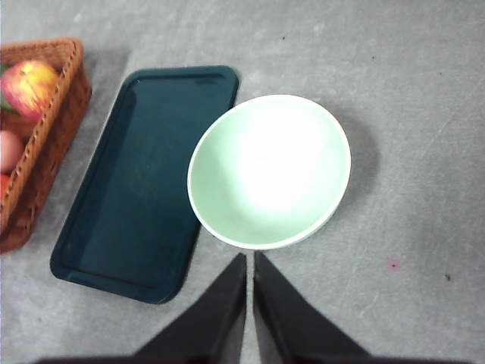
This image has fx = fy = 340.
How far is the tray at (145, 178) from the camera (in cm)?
38.9
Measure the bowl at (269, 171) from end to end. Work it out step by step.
Physical span ≈ 13.6 cm
Opposite edges: (188, 172), (349, 172)
Span in pixels = 349 - 188 = 161 px
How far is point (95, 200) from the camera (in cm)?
38.9
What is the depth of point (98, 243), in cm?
36.4
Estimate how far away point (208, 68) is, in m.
0.41
